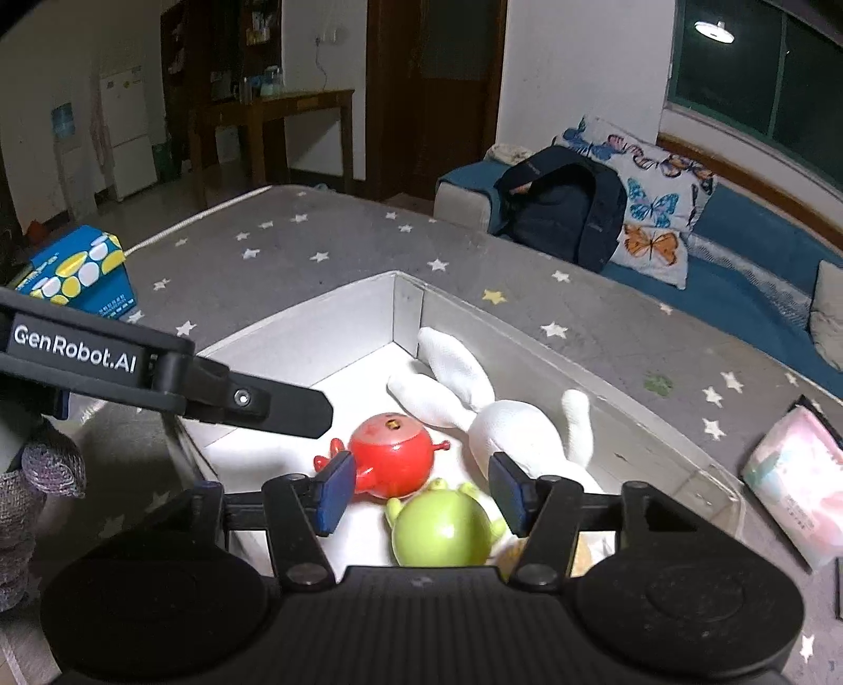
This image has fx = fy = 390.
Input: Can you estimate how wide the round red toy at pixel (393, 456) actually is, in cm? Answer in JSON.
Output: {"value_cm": 4.8}
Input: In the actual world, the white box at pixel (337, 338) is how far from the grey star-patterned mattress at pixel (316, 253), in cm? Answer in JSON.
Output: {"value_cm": 21.7}
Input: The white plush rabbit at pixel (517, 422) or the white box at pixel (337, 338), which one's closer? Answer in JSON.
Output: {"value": "white plush rabbit"}
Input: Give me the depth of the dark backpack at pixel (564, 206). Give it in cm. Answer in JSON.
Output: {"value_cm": 107.9}
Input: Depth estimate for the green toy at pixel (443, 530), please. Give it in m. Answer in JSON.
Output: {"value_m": 0.164}
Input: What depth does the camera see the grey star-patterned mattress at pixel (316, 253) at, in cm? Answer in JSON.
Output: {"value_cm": 45.6}
